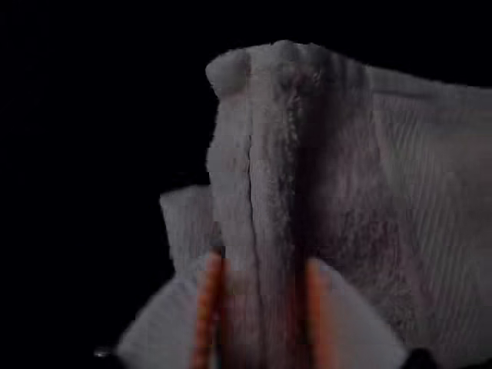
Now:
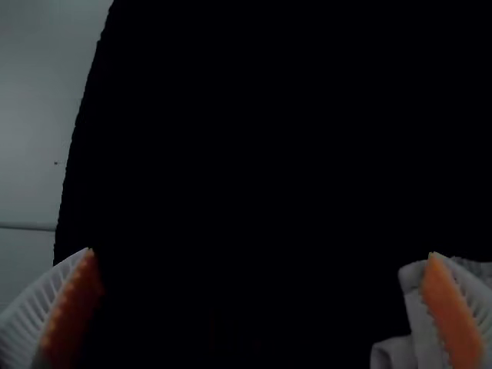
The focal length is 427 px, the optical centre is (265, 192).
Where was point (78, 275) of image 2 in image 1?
on the gripper
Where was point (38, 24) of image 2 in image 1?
out of view
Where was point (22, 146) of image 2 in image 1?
out of view
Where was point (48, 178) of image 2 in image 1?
out of view
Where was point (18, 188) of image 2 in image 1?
out of view
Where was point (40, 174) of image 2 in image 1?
out of view
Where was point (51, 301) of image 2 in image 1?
on the gripper
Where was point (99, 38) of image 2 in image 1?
out of view
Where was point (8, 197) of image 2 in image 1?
out of view
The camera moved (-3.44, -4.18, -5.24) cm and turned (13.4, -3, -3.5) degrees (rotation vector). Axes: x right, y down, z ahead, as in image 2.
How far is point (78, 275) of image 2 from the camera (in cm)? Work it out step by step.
In image 1: it moves with the camera, so can't triangulate
Estimated depth: about 10.4 cm
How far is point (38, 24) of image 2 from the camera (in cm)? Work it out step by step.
In image 1: out of view, so can't triangulate
Estimated depth: about 26.9 cm
